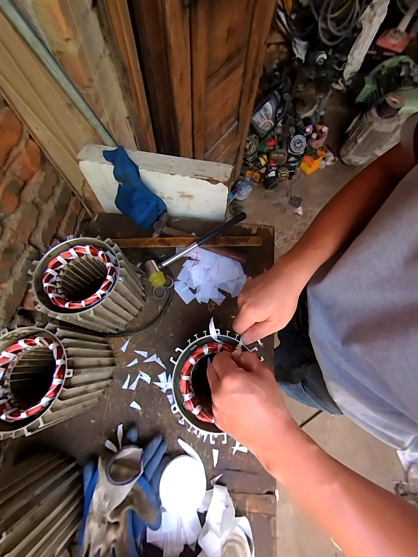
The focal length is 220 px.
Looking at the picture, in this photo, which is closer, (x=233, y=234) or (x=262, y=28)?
(x=233, y=234)

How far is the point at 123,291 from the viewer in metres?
0.366

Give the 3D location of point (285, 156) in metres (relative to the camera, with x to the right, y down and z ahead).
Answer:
(0.438, -0.695, 1.228)

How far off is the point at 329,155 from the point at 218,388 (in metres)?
1.452

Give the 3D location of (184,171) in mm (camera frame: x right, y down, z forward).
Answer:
(-52, -232, 468)

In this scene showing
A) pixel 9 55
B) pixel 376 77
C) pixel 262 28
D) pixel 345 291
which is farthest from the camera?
pixel 376 77

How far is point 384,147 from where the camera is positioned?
1227 millimetres

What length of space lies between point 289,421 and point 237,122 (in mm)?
1042

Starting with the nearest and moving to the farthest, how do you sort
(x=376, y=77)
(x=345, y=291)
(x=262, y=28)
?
(x=345, y=291)
(x=262, y=28)
(x=376, y=77)

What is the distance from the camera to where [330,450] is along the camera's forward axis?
1035mm

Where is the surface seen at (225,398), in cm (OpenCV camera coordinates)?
(1.9, 13.5, 24.2)

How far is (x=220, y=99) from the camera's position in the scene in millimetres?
718

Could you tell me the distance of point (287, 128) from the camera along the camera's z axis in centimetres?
116.7

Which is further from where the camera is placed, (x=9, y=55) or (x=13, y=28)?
(x=9, y=55)

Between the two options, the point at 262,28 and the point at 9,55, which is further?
the point at 262,28

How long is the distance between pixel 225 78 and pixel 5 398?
91.6cm

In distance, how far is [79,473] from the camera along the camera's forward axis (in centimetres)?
36.0

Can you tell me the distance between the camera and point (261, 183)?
1.324 meters

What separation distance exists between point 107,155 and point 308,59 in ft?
4.131

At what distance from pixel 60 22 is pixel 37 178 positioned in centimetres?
30.4

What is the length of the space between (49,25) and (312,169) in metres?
1.321

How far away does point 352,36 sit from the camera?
0.989 m

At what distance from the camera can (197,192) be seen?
502 millimetres
